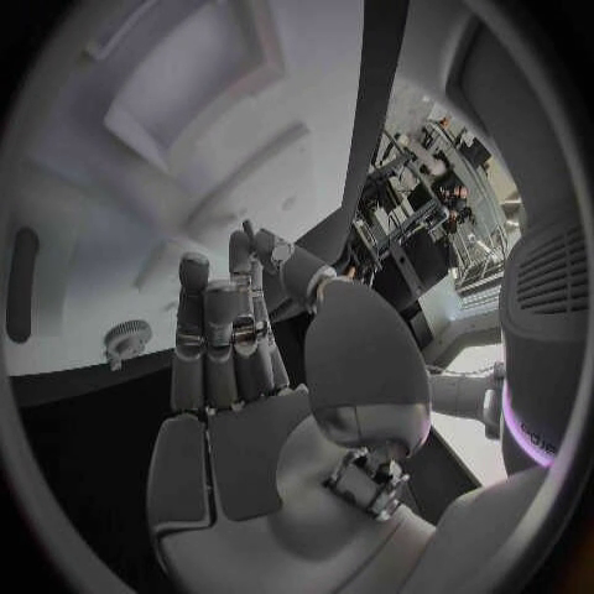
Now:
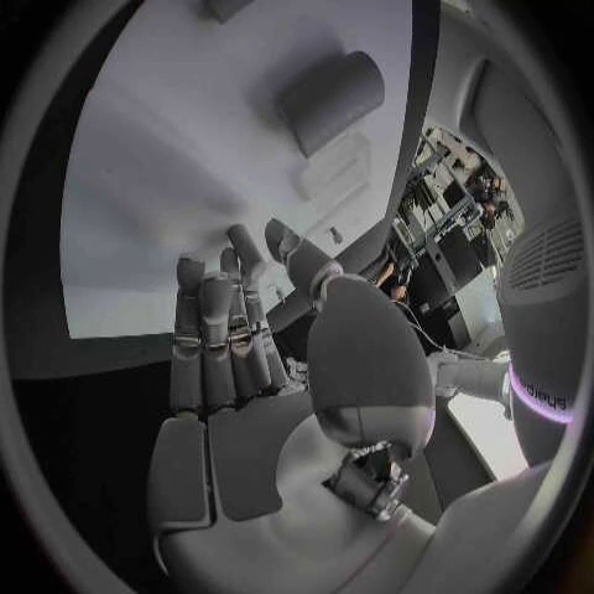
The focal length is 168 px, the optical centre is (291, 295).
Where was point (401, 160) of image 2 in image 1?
[364, 105]
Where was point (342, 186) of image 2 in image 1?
[238, 124]
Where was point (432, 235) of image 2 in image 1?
[396, 237]
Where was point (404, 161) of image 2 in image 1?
[369, 111]
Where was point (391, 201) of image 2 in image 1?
[350, 182]
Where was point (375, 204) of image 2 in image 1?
[324, 181]
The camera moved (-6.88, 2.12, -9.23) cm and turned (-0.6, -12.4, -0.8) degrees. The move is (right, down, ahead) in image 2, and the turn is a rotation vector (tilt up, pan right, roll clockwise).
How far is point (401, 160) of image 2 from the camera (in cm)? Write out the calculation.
In image 1: (364, 105)
Lens distortion: too large to triangulate
Depth by eye: about 17.4 cm
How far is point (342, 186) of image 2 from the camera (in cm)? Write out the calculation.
In image 1: (238, 124)
Lens distortion: too large to triangulate
Depth by eye: about 16.7 cm
